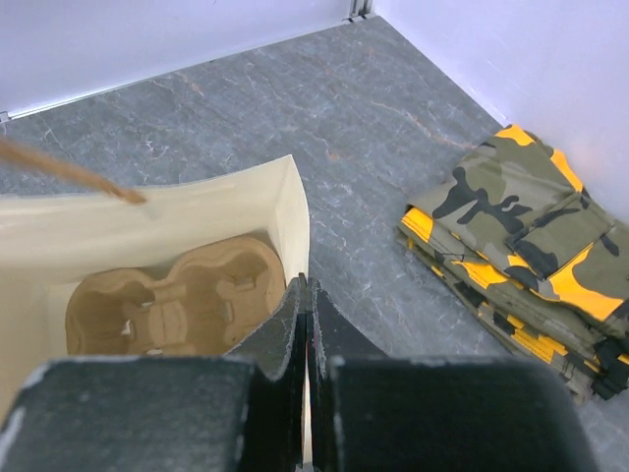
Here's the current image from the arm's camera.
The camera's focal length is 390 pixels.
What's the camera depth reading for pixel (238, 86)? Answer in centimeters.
58.6 centimetres
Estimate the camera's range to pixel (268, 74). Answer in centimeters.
60.5 centimetres
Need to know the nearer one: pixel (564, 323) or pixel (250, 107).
pixel (564, 323)
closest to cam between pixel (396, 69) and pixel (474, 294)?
pixel (474, 294)
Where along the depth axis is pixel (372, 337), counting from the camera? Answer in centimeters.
39.9 centimetres
